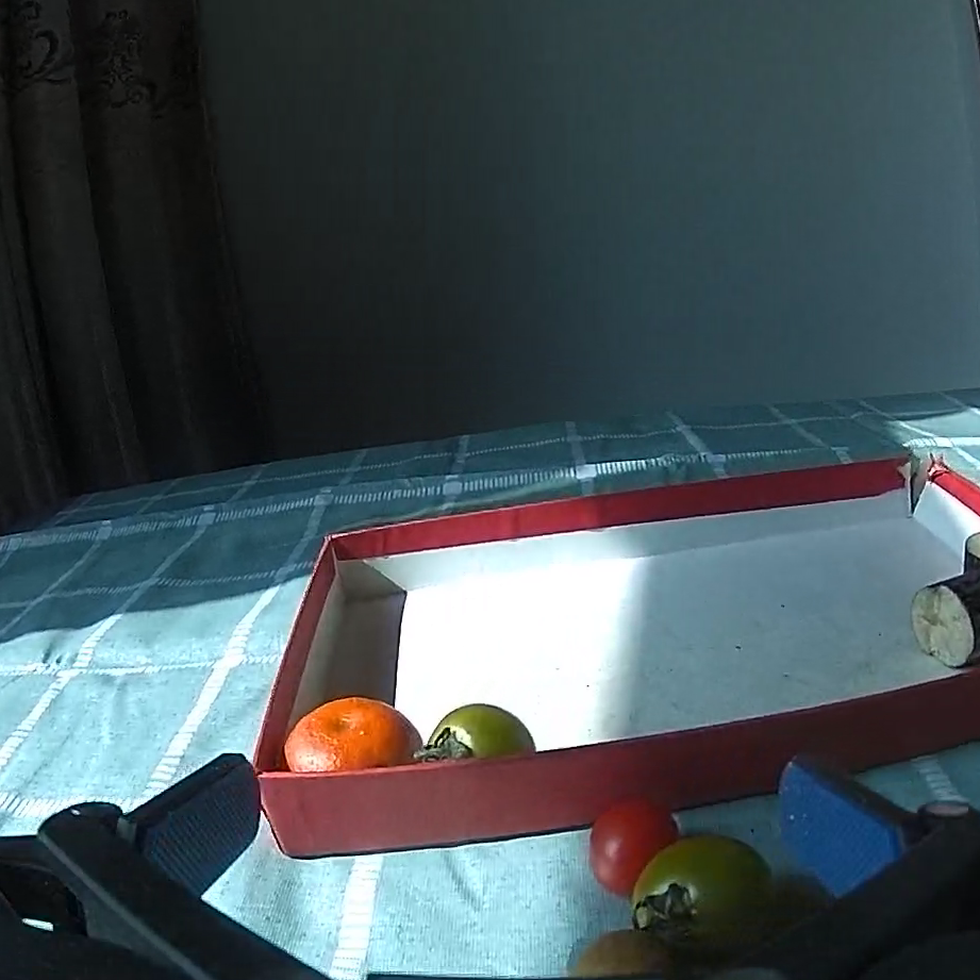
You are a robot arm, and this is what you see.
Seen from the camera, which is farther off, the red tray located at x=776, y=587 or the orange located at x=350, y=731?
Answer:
As for the red tray located at x=776, y=587 and the orange located at x=350, y=731, the farther away is the red tray.
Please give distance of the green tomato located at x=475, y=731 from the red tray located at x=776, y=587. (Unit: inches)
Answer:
Between the green tomato located at x=475, y=731 and the red tray located at x=776, y=587, the distance is 7.3 inches.
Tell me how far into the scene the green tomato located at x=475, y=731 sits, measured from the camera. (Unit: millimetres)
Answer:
Seen from the camera, the green tomato located at x=475, y=731 lies at a depth of 227 millimetres.
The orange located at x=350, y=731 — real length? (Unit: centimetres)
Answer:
Tip to tip, the orange located at x=350, y=731 measures about 4.0 centimetres.
